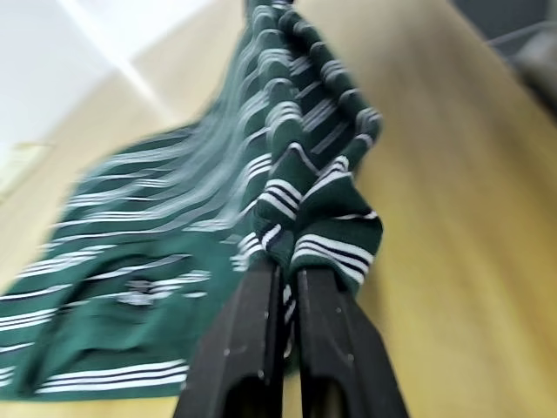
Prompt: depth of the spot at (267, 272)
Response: 3.0 inches.

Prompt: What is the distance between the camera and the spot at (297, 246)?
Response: 3.3 inches.

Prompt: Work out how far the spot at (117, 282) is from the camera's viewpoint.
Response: 7.9 inches.

